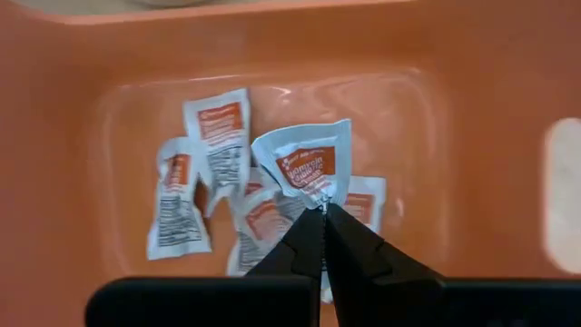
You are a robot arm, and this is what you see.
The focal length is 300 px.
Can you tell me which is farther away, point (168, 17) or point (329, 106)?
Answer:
Point (329, 106)
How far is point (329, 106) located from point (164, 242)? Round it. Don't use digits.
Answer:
Eleven centimetres
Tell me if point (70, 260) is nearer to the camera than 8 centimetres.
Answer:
No
